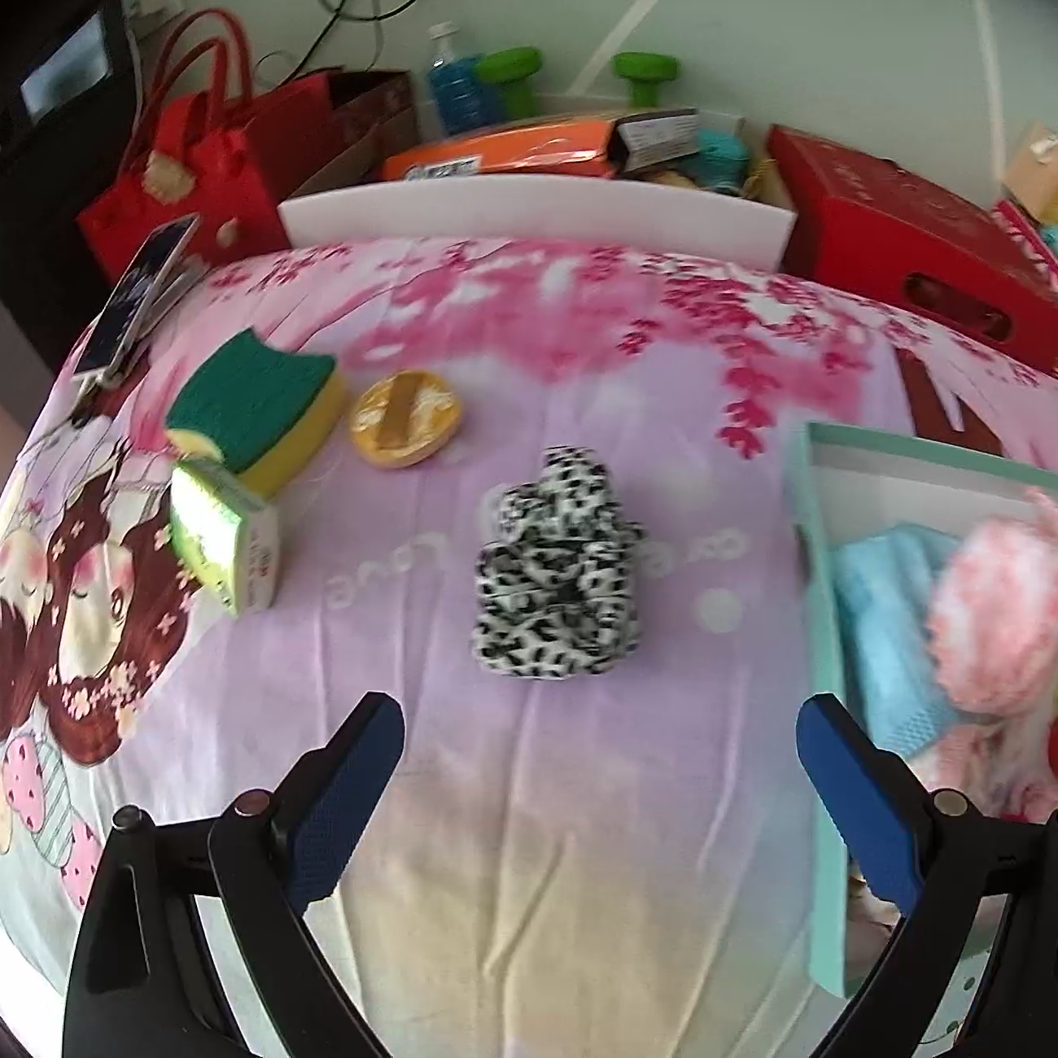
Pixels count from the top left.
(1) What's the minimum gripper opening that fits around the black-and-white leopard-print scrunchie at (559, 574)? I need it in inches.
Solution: About 2.2 inches.
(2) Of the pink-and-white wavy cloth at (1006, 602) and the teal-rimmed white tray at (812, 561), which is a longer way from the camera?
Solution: That would be the teal-rimmed white tray.
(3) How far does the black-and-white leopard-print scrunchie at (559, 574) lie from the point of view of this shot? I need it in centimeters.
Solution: Estimated at 17.0 centimeters.
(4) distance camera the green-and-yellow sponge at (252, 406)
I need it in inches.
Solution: It's 7.3 inches away.
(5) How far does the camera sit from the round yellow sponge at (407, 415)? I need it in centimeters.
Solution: About 20.2 centimeters.
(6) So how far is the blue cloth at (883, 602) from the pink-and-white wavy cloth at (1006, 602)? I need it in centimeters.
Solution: Roughly 4.6 centimeters in a straight line.
